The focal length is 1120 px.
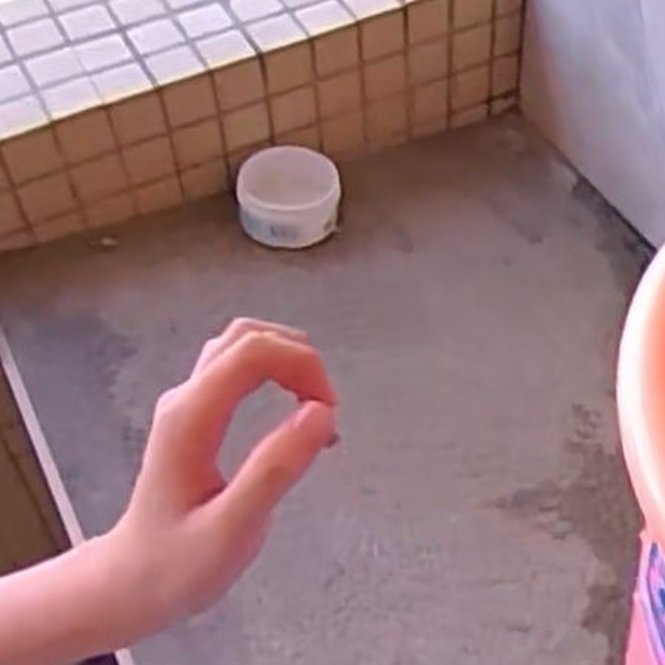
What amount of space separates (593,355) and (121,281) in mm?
446

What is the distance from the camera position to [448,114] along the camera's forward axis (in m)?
1.230

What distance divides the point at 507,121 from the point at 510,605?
2.002 feet

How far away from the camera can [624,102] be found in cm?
110.4

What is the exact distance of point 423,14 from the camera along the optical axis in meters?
1.121

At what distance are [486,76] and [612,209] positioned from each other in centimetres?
20.2

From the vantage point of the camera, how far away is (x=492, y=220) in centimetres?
113.7

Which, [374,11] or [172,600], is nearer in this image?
[172,600]

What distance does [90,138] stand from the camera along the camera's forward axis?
103.7 cm

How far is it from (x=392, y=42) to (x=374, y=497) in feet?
1.601

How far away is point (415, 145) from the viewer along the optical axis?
1215 millimetres

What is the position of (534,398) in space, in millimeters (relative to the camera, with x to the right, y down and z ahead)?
(175, 57, 969)

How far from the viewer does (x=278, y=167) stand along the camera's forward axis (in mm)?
1108

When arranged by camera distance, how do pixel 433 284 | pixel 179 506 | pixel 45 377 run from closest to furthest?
1. pixel 179 506
2. pixel 45 377
3. pixel 433 284

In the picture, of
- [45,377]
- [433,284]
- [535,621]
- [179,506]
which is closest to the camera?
[179,506]

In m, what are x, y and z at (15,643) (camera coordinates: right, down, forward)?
(-0.114, 0.112, 0.410)

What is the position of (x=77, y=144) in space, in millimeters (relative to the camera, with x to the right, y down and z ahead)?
(-233, -173, 1033)

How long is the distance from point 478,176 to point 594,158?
129 mm

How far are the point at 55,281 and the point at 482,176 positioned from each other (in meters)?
0.449

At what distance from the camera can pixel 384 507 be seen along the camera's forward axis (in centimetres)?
88.4

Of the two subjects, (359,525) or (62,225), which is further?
(62,225)

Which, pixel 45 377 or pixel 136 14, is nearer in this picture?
pixel 45 377

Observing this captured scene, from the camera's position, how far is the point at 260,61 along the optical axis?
1067 mm
